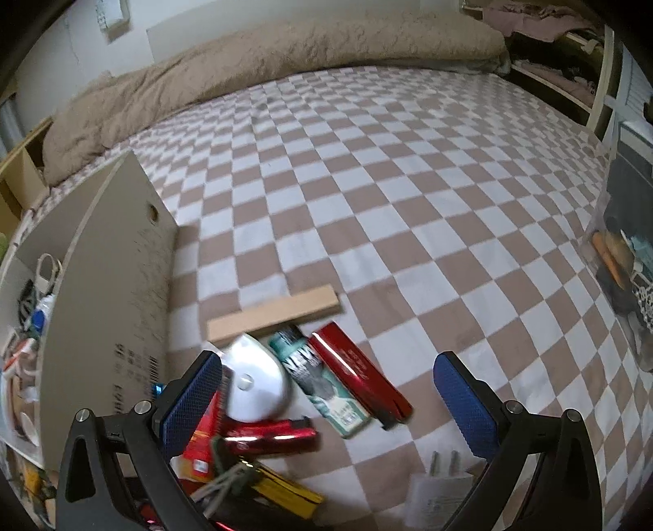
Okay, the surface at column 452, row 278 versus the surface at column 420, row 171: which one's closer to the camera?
The surface at column 452, row 278
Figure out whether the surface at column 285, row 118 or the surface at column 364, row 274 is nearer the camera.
The surface at column 364, row 274
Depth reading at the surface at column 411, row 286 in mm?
183 mm
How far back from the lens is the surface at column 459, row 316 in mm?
165 mm
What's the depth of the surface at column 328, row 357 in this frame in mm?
155 mm
